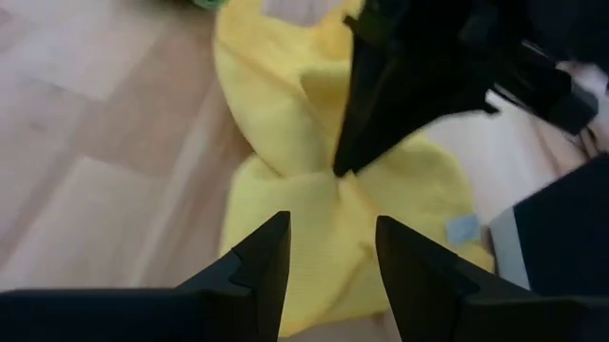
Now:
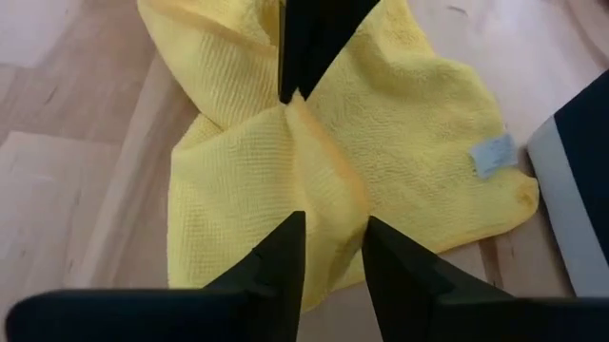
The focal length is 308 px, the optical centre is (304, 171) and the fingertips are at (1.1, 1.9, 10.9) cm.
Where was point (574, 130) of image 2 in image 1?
[528, 223]
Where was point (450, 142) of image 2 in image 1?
[432, 213]
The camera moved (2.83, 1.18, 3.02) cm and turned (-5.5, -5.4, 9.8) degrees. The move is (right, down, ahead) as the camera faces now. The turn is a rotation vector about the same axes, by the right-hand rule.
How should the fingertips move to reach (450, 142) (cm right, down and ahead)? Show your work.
Same point in image 1: (432, 213)
Lens distortion: small
Corrected for the turn = (432, 213) rotated by (5.5, 5.4, -9.8) degrees = (470, 159)
Disparity in x = 470 - 450 = 20 px
Pixels from centre = 470 - 304 = 166 px
Depth = (focal length × move right - pixels from centre × move ahead) / disparity = (308 × 2.83 - 166 × 3.02) / 20 = (871.64 - 501.32) / 20 = 370.32 / 20 = 18.5 cm
Right of the camera = (x - centre x) × depth / focal length = (450 - 304) × 18.5 / 308 = 8.8 cm
Down from the camera = (y - centre y) × depth / focal length = (142 - 171) × 18.5 / 308 = -1.7 cm
Offset = (right, down, depth) - fingertips = (8.8, -1.7, 18.5) - (1.1, 1.9, 10.9) = (7.7, -3.6, 7.6) cm
Is that point where the fingertips would close? no
